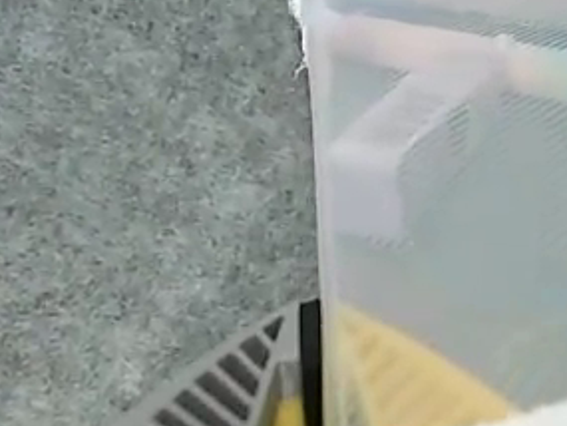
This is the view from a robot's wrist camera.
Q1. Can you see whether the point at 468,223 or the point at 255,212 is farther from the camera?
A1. The point at 255,212 is further away.

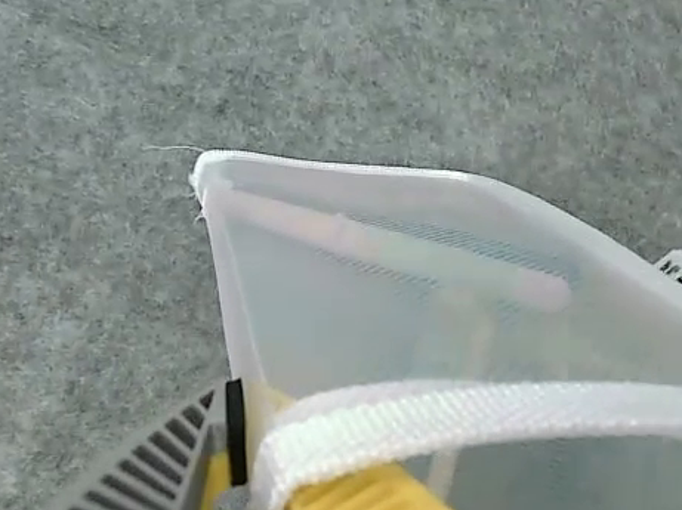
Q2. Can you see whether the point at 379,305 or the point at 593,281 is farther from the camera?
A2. The point at 593,281 is further away.

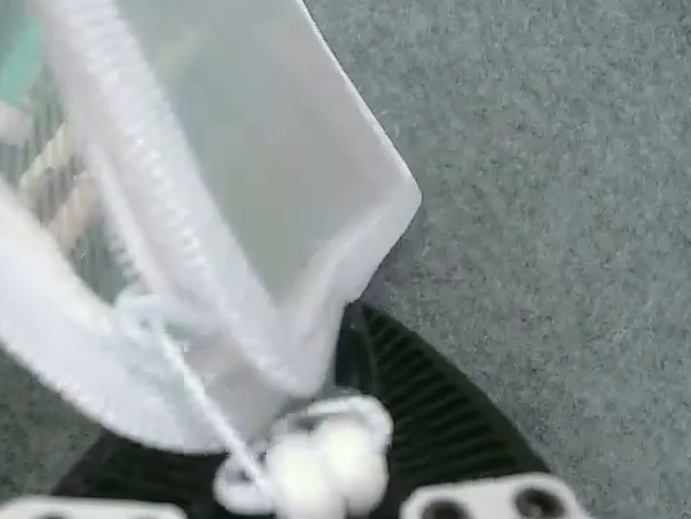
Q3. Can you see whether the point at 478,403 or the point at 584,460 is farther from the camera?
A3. The point at 584,460 is further away.

